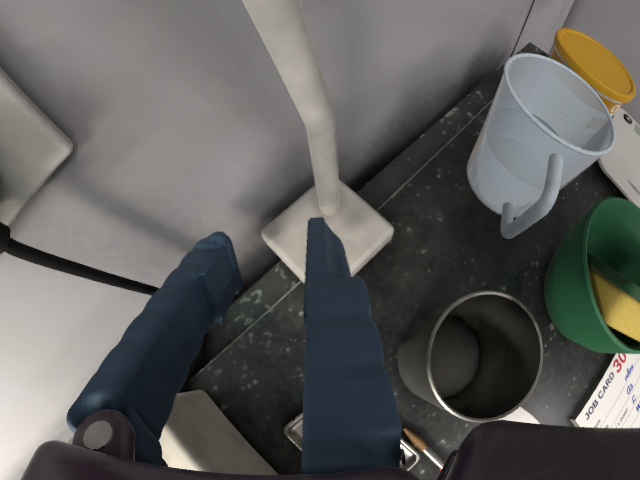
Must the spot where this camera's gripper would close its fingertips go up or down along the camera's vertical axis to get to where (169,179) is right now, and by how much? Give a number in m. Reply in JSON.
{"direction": "up", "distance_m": 0.036}

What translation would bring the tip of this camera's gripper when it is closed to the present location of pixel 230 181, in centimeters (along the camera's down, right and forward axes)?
(-4.1, -5.2, 0.1)

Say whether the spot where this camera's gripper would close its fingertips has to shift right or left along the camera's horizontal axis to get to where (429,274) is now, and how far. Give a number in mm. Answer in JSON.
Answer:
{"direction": "right", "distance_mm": 95}

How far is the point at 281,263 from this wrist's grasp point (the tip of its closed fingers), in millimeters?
77

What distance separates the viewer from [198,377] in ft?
0.75

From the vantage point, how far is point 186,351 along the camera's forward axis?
0.13 metres

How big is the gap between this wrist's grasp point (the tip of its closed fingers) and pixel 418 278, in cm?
10.4

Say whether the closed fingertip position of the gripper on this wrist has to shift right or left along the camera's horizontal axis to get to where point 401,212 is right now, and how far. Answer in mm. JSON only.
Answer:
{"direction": "right", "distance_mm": 76}

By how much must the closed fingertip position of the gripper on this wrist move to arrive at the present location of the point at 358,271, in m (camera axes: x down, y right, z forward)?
(0.022, 0.037, 0.058)

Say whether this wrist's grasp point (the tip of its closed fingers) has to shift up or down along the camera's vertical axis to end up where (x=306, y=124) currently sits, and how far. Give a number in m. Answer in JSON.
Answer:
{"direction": "up", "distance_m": 0.059}

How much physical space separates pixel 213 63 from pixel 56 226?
0.348 feet

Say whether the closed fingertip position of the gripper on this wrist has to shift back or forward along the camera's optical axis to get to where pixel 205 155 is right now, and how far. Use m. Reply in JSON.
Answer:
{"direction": "back", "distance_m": 0.032}

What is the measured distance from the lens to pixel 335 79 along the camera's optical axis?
0.19m

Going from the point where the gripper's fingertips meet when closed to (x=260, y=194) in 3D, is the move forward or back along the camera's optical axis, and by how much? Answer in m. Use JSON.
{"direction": "forward", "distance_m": 0.038}

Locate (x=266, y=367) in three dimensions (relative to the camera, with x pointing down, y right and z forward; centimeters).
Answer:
(9.9, -4.2, 23.0)

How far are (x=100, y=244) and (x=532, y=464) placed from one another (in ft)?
0.64

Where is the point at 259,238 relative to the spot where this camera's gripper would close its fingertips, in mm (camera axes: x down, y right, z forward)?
(-5, -49, 87)

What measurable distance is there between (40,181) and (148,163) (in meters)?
0.06

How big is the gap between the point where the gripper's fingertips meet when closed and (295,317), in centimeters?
7.7

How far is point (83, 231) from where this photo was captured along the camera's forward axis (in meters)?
0.13
